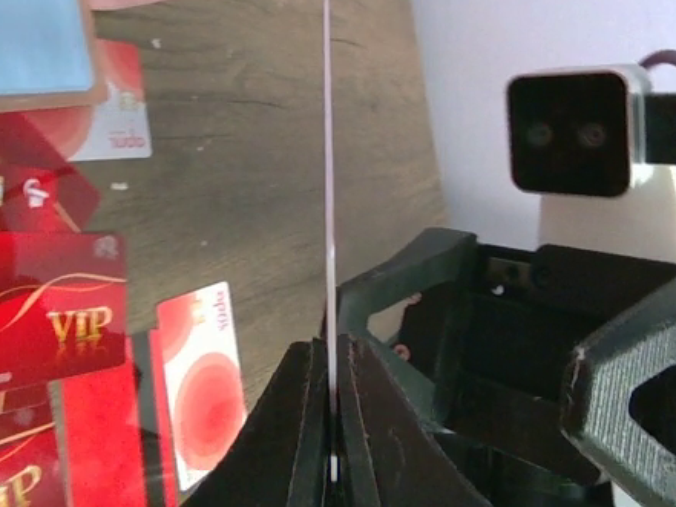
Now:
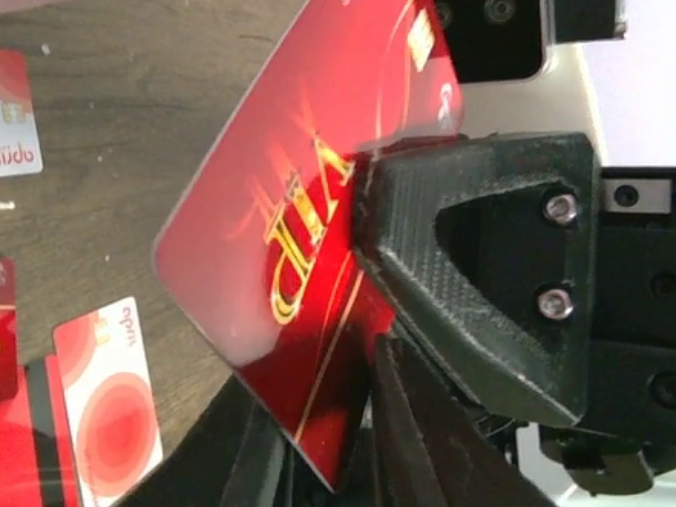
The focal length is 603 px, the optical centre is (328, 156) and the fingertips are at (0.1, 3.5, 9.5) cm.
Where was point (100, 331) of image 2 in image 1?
[196, 311]
